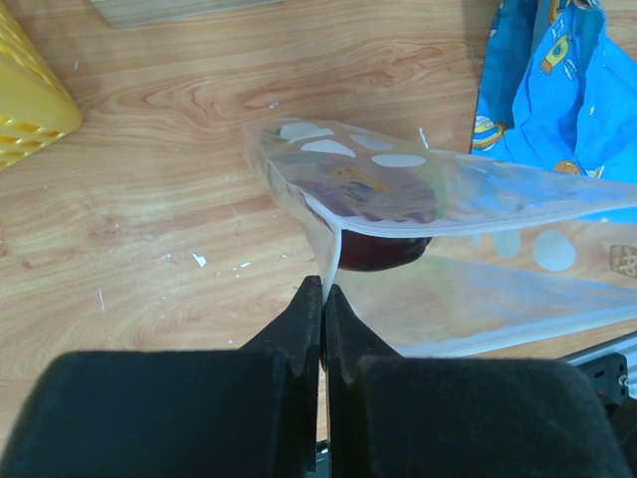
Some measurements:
Pixel (358, 95) is at a depth of 37.7 cm.
The distance between the lens and pixel (460, 148) is 41.0 cm.
From the lens, pixel (439, 108) is about 39.8 cm away.
Pixel (122, 55) lies at a distance from pixel (358, 95) of about 21.1 cm.
Of pixel (613, 217) and pixel (122, 55), the camera is closer to pixel (122, 55).
Relative to the camera, pixel (333, 116) sits at a depth of 37.4 cm.
Looking through the camera, pixel (597, 44) is about 35.7 cm away.
